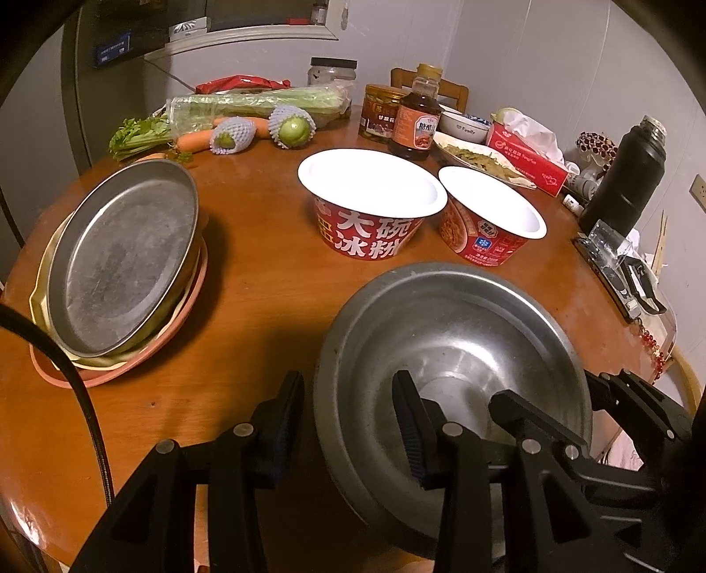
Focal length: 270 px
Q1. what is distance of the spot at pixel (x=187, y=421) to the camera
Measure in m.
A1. approximately 0.112 m

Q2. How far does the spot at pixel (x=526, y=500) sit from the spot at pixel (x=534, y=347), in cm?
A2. approximately 11.3 cm

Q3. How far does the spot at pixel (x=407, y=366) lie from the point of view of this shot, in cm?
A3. approximately 14.6 cm

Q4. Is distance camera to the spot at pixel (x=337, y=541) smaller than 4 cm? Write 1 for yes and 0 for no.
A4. 0

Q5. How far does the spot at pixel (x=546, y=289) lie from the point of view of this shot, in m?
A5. approximately 0.218 m

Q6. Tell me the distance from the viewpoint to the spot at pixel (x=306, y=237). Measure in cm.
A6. approximately 20.5 cm

